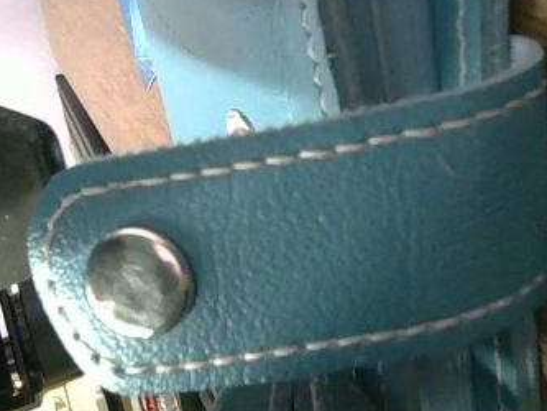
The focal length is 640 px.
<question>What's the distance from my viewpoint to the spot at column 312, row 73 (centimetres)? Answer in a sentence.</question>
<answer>Its depth is about 6 centimeters.</answer>
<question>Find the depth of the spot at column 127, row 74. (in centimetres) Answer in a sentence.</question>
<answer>That's 26 centimeters.</answer>
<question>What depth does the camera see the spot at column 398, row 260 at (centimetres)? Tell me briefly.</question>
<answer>5 centimeters.</answer>
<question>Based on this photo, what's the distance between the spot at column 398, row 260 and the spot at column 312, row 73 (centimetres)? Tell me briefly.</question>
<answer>Just about 2 centimeters.</answer>
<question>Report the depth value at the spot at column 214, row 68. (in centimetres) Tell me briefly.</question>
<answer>Approximately 9 centimeters.</answer>
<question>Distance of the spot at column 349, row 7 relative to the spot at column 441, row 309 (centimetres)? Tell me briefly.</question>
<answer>Approximately 3 centimeters.</answer>
